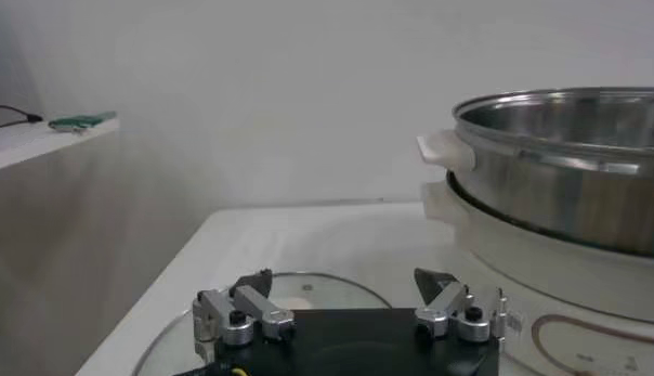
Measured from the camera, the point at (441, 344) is 0.150m away.
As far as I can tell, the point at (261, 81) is 0.637m from the camera.
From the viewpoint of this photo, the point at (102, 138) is 0.699m away.
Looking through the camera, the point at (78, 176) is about 0.733m away.
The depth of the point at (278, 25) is 0.600m.
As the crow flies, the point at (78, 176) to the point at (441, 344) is 0.818m.
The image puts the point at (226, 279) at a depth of 0.500m.
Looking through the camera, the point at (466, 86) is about 0.614m away.
